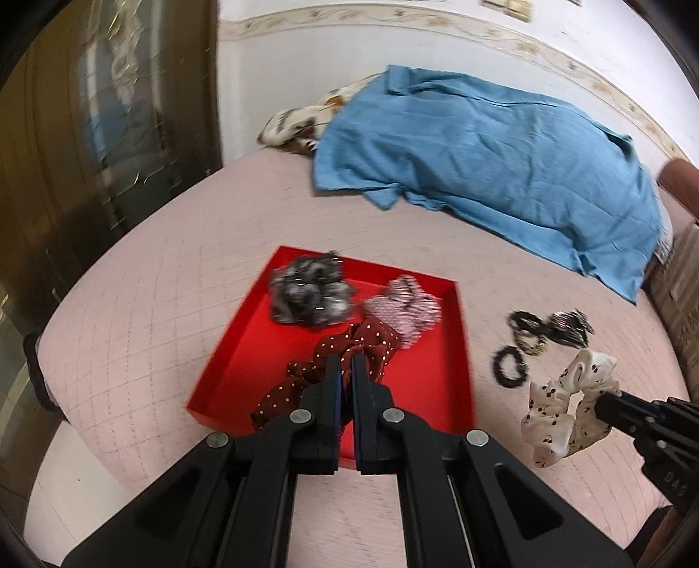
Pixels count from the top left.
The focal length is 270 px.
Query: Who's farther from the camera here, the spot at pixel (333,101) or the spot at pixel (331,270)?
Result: the spot at pixel (333,101)
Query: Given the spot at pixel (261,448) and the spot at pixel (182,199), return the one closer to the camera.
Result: the spot at pixel (261,448)
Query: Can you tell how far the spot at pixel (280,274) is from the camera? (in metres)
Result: 0.287 m
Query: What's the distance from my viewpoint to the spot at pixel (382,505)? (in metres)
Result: 0.165 m
